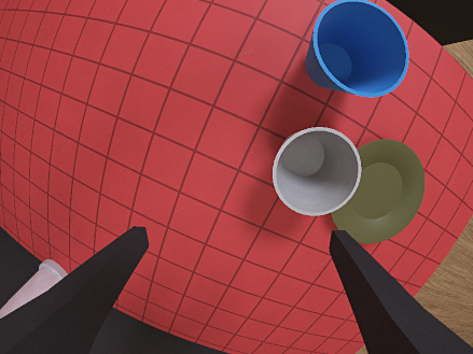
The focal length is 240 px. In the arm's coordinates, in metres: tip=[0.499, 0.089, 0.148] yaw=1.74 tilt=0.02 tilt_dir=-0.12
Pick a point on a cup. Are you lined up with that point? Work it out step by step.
Cup: pixel (316, 171)
Going straight down, the gripper lands at: (249, 161)
Offset right in the image ≈ 0.078 m
Offset up in the image ≈ -0.010 m
Image right, in the arm's axes = (cos(yaw), sin(yaw)) = (cos(1.74), sin(1.74)) = (-0.168, 0.986)
Image up, in the arm's axes = (-sin(yaw), cos(yaw)) = (-0.986, -0.168)
Move = offset right * image right + offset up * image up = 0.078 * (-0.168, 0.986) + (-0.010) * (-0.986, -0.168) = (-0.003, 0.079) m
New position = tip + move = (0.499, 0.089) + (-0.003, 0.079) = (0.496, 0.168) m
Length of the move = sqrt((-0.003)^2 + 0.079^2) = 0.079 m
Lined up (within 0.02 m)? 0.079 >= 0.02, so no
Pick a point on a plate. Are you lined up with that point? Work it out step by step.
Plate: pixel (383, 193)
Going straight down, the gripper lands at: (249, 161)
Offset right in the image ≈ 0.173 m
Offset up in the image ≈ -0.036 m
Image right, in the arm's axes = (cos(yaw), sin(yaw)) = (cos(1.74), sin(1.74)) = (-0.168, 0.986)
Image up, in the arm's axes = (-sin(yaw), cos(yaw)) = (-0.986, -0.168)
Move = offset right * image right + offset up * image up = 0.173 * (-0.168, 0.986) + (-0.036) * (-0.986, -0.168) = (0.006, 0.177) m
New position = tip + move = (0.499, 0.089) + (0.006, 0.177) = (0.505, 0.266) m
Length of the move = sqrt(0.006^2 + 0.177^2) = 0.177 m
Lined up (within 0.02 m)? 0.177 >= 0.02, so no
